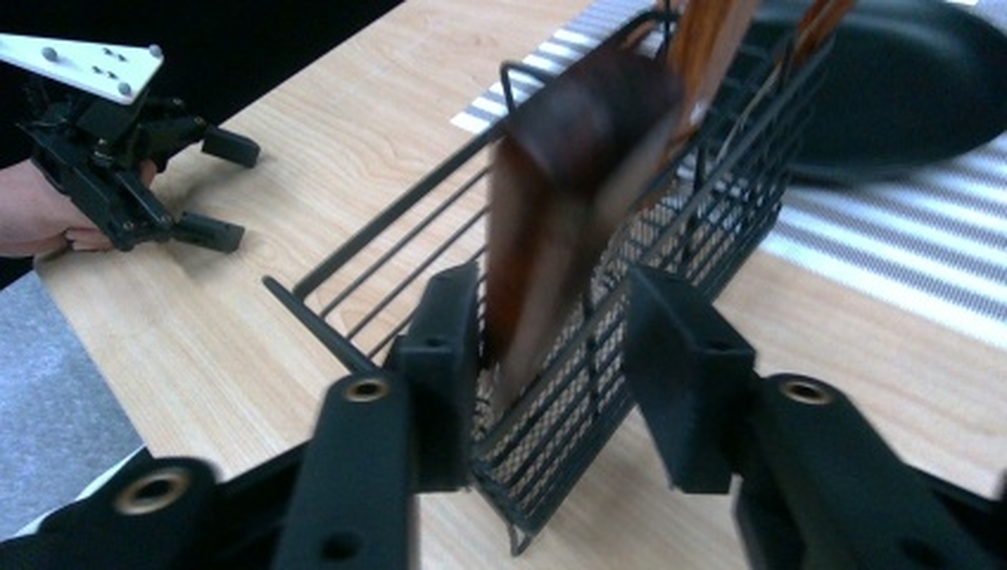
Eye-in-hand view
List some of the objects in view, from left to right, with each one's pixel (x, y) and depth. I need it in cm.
- black frying pan: [908, 84], 33.5 cm
- striped placemat: [932, 243], 27.1 cm

